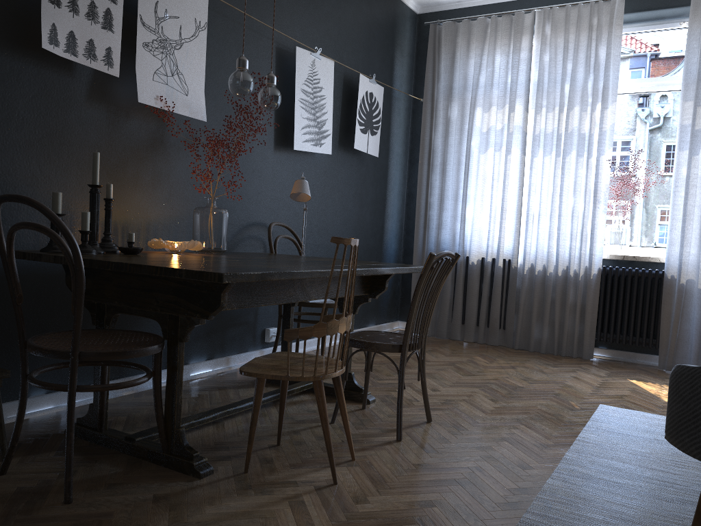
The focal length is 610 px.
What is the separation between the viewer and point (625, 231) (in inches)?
188

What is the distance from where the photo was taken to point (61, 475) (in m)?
2.03

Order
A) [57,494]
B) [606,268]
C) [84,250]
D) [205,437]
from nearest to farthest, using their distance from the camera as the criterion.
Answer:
1. [57,494]
2. [84,250]
3. [205,437]
4. [606,268]

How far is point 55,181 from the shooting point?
2.65 metres

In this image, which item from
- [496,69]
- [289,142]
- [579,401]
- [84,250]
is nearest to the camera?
[84,250]

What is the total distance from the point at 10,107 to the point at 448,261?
6.30 ft

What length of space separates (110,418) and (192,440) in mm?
472

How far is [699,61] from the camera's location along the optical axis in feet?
14.2

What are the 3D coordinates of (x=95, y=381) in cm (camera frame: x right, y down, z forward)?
(-99, 42, 235)

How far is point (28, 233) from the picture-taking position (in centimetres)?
256

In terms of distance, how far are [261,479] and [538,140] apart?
12.4 feet

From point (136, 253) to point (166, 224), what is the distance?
0.71m

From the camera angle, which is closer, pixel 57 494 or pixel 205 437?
pixel 57 494

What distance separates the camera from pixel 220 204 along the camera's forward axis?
140 inches

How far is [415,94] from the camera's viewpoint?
223 inches

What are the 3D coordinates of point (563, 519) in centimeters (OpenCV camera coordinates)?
(67, 78, 192)

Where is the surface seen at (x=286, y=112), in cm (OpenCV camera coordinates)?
(-43, -106, 404)

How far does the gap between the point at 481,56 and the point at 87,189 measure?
3.63 meters

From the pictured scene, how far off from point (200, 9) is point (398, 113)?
260cm

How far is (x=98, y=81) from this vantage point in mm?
2794

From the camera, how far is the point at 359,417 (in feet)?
9.46

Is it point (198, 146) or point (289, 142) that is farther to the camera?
point (289, 142)
